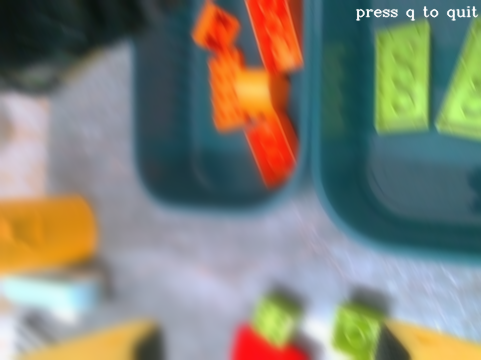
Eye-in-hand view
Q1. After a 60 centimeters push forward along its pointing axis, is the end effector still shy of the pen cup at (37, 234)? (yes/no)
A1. no

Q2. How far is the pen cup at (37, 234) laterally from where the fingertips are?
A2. left 26 centimeters

